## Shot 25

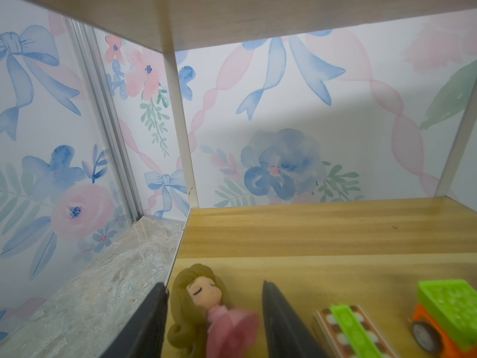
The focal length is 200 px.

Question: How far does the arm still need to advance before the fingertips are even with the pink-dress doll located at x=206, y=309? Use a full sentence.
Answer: The along-axis distance from the fingertips to the pink-dress doll located at x=206, y=309 works out to 7 millimetres.

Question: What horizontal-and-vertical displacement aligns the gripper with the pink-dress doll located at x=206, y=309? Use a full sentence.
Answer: Relative to where the gripper currently aims, the pink-dress doll located at x=206, y=309 lies 3 millimetres left and 24 millimetres down.

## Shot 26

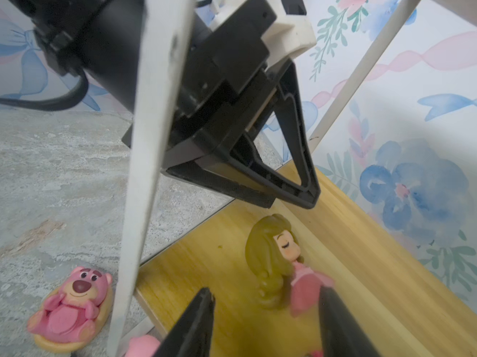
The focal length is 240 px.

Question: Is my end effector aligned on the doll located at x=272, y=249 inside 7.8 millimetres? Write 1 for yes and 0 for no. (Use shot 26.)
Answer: 0

